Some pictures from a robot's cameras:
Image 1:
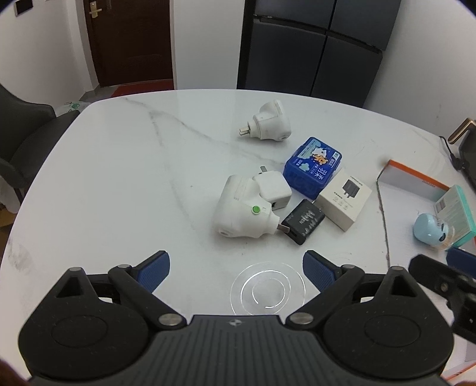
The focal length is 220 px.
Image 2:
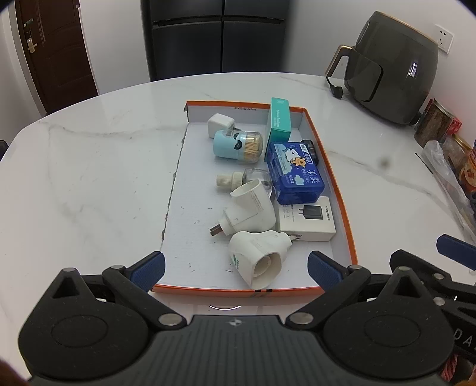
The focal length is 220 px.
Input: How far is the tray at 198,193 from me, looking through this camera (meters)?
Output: That's 0.318 meters.
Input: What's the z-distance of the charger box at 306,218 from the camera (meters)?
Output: 0.271 meters, roughly.
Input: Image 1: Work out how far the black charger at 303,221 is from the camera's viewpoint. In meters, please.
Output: Around 0.245 meters.
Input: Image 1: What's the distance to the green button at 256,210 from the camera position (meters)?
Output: It's about 0.222 meters away.
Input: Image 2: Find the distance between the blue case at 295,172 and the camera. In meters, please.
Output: 0.270 meters, roughly.
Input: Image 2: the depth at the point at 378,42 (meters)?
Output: 0.369 meters, roughly.
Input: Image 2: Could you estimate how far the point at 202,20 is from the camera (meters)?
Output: Looks like 0.935 meters.
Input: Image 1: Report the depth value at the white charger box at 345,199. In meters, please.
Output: Its depth is about 0.263 meters.
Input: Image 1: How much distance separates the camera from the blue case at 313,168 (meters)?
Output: The depth is 0.279 meters.
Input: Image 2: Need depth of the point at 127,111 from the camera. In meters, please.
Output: I'd estimate 0.444 meters.
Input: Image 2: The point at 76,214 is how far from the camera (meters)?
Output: 0.284 meters, roughly.
